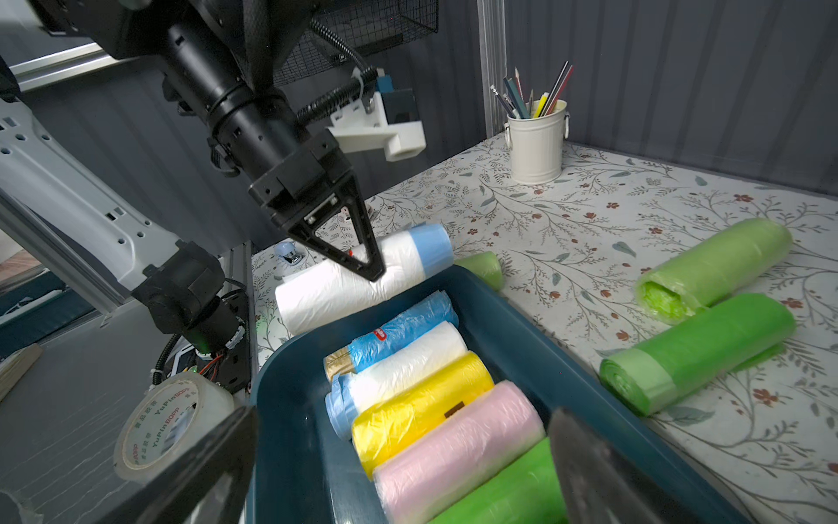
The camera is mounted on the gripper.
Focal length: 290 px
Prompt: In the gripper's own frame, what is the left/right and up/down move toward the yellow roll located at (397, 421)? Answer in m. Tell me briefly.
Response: Shift 0.009 metres to the left and 0.133 metres down.

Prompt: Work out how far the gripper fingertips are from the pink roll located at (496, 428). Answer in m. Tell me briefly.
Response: 0.154 metres from the fingertips.

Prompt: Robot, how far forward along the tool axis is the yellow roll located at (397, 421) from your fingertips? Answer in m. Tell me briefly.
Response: Something like 0.098 metres.

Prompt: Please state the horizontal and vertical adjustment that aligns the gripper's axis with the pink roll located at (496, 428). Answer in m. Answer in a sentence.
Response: It's 0.065 metres to the right and 0.115 metres down in the gripper's frame.

